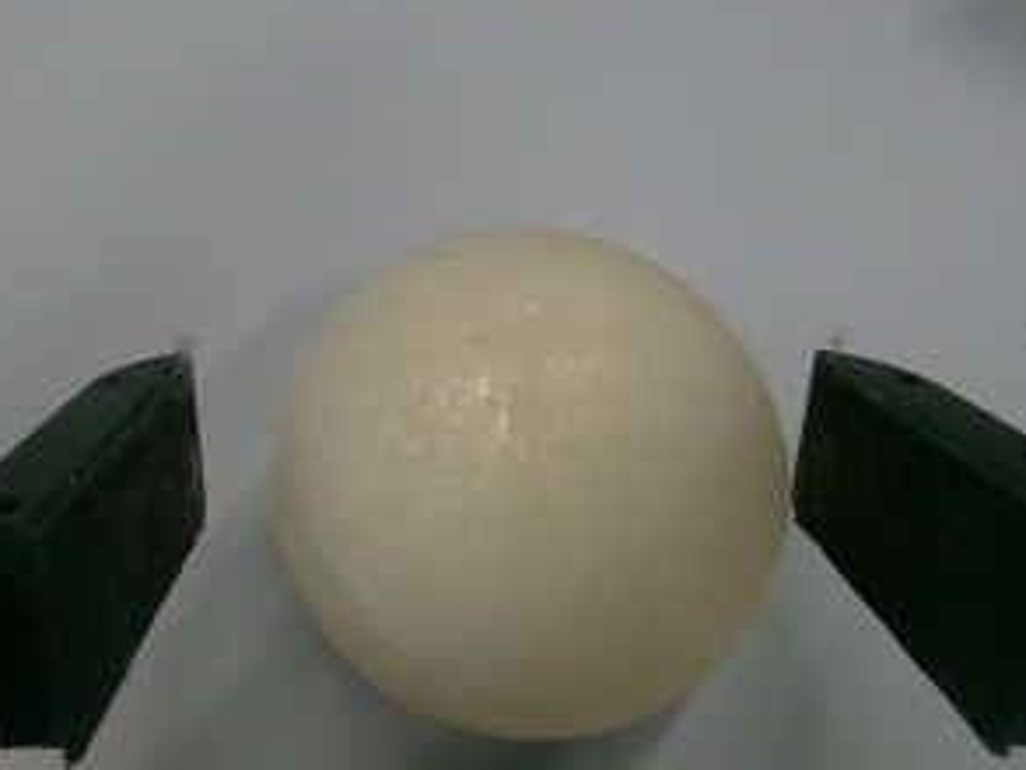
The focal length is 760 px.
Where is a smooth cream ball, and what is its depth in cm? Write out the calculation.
Pixel: (530, 456)
Endpoints: (278, 484), (786, 484)
Size in pixels = 786 − 278 = 508 px
Actual size ≈ 6.5 cm
Depth = focal length × actual size ÷ size in pixels = 760 × 6.5 ÷ 508 = 9.7 cm
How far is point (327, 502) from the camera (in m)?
0.09
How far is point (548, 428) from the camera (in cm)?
9.4
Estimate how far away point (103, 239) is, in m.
0.14
